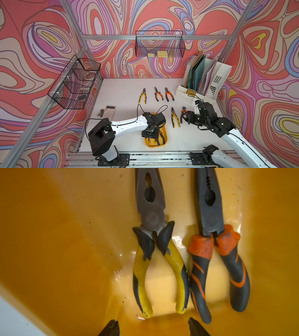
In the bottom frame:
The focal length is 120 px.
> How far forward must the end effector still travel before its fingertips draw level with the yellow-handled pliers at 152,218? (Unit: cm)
3.4 centimetres.
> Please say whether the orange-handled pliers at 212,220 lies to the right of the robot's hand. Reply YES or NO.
YES.
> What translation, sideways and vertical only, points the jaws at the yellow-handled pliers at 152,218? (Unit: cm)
0.0 centimetres right / 7.1 centimetres up.
